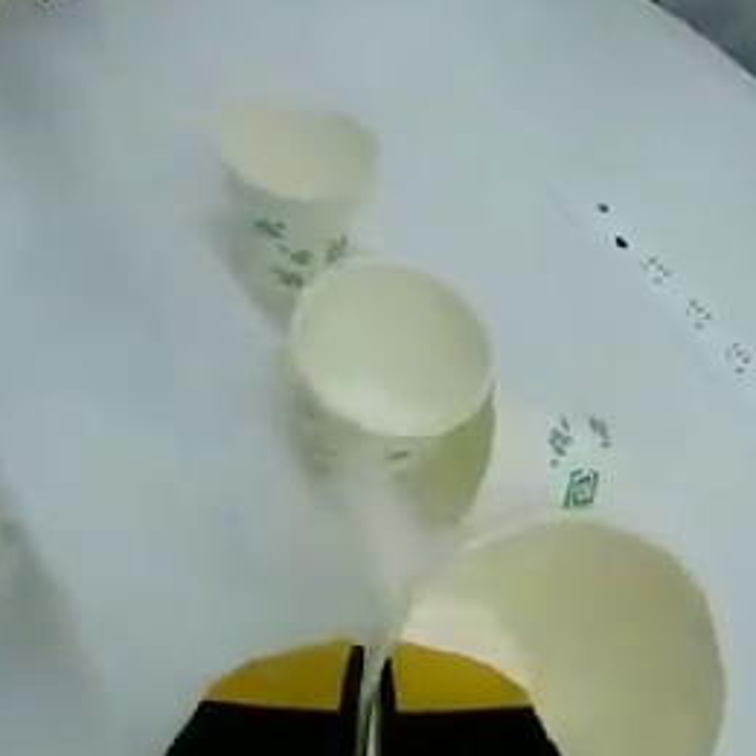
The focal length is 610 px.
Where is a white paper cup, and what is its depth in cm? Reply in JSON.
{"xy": [391, 353], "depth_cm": 21.0}
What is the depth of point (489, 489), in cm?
20.1
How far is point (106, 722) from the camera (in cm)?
18.8
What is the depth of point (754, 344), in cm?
38.2
